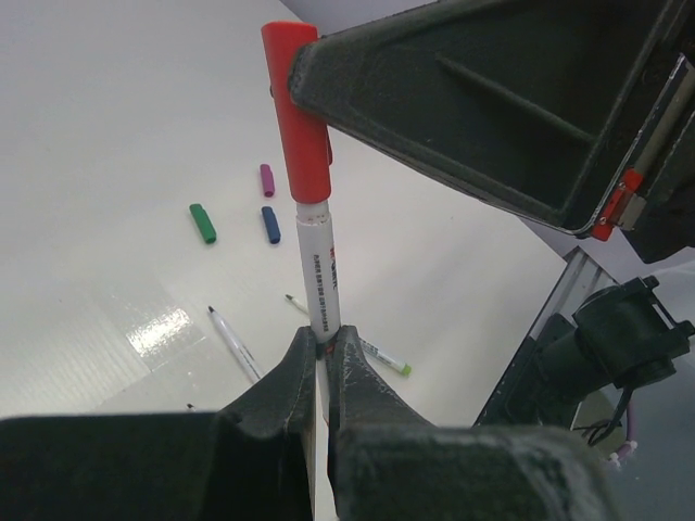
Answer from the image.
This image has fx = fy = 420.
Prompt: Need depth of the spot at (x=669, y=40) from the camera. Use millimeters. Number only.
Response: 107

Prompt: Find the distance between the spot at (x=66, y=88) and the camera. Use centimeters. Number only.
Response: 43.0

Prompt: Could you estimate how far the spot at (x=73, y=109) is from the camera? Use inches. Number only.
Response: 16.4

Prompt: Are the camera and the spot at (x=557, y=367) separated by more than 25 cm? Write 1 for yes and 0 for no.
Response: 1

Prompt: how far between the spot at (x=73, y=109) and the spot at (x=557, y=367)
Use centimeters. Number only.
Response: 56.3

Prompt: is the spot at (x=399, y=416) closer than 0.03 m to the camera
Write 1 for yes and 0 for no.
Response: 0

